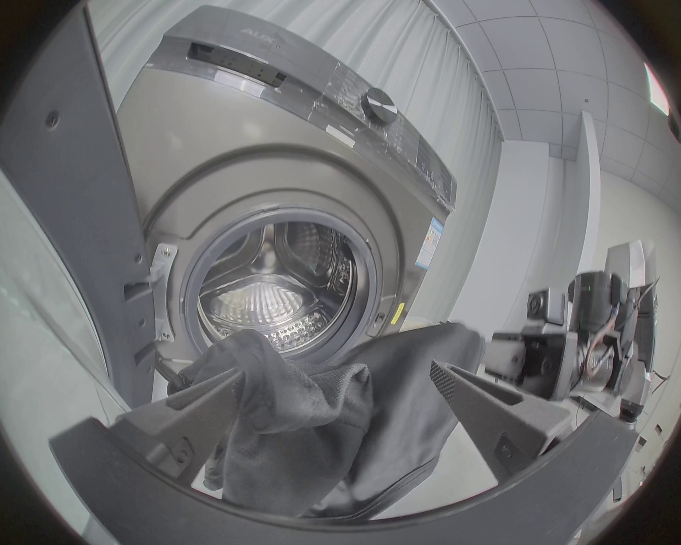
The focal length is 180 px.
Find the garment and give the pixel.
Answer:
(304, 418)

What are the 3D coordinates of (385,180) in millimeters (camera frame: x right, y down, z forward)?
(72, -147, 270)

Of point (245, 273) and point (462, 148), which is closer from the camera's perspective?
point (245, 273)

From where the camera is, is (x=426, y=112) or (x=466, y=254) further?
(x=466, y=254)

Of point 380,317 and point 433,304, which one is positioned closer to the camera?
point 380,317

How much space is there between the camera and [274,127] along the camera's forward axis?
0.17 metres

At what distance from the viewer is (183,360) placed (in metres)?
0.21

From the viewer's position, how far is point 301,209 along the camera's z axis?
8.87 inches

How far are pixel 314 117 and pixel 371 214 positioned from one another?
6.53 inches

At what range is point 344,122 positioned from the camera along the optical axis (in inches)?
7.88

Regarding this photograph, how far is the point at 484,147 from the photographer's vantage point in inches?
58.83

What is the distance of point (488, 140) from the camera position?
1530 mm

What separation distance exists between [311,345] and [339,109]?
17.39 inches

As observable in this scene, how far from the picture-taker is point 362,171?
0.25 metres

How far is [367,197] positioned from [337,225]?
0.229ft

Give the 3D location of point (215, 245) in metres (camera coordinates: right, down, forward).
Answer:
(-0.142, -0.030, 0.184)

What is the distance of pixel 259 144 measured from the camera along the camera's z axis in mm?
168

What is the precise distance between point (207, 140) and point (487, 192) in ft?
8.92
